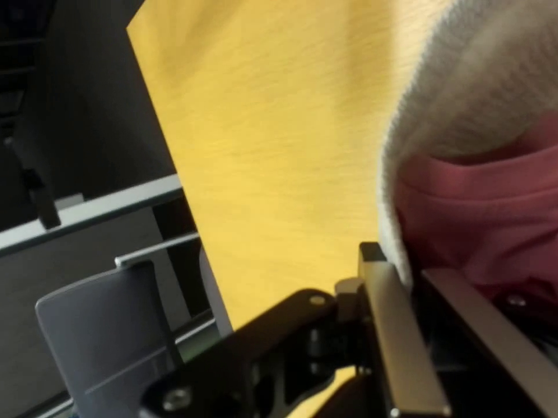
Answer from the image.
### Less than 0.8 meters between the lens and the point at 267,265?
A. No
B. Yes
B

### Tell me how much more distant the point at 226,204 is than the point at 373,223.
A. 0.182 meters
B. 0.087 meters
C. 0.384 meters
A

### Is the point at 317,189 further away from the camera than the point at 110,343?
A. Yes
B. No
B

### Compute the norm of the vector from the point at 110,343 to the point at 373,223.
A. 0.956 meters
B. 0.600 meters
A

